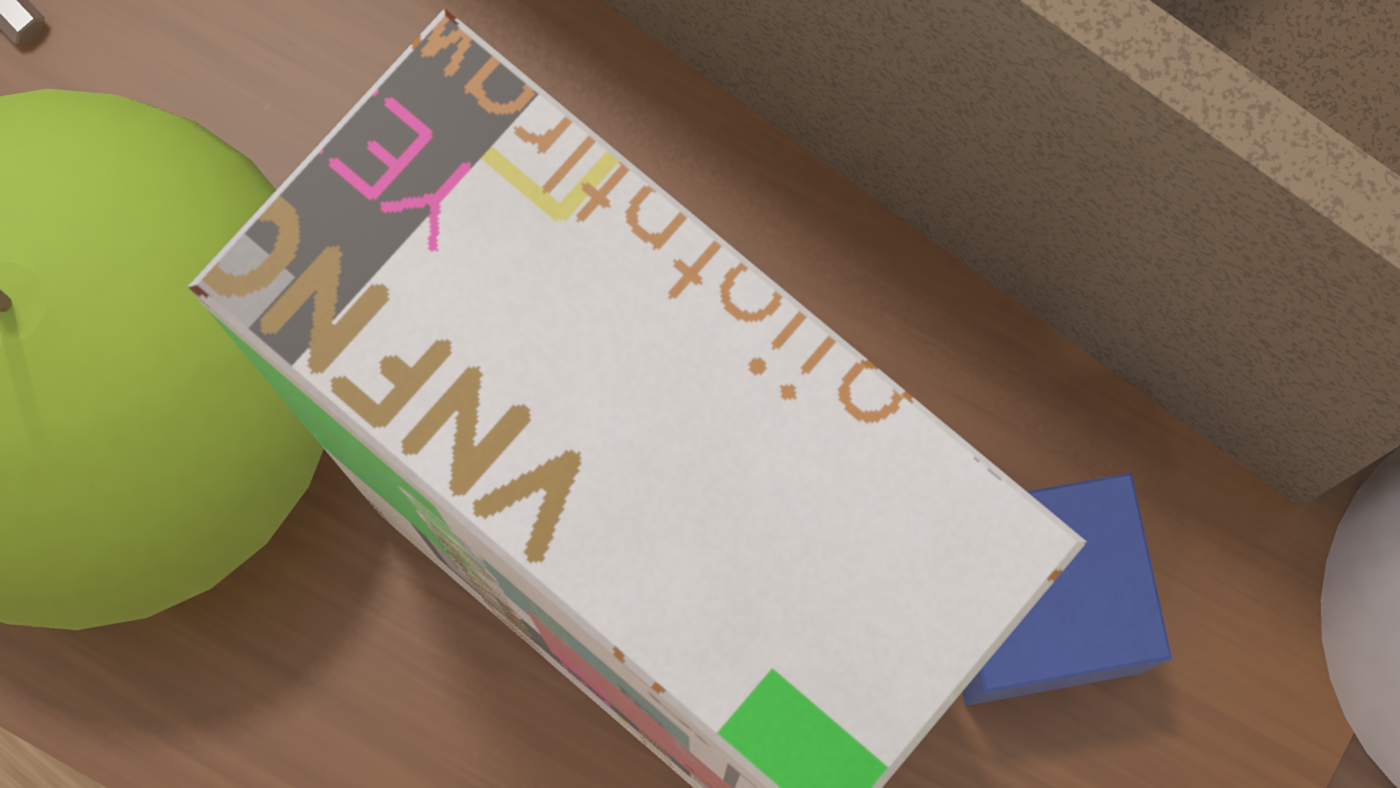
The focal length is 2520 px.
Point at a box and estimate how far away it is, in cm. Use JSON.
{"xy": [627, 432], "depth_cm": 25.8}
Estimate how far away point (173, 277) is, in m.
0.36
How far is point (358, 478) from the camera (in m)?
0.36
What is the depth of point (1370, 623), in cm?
39.1
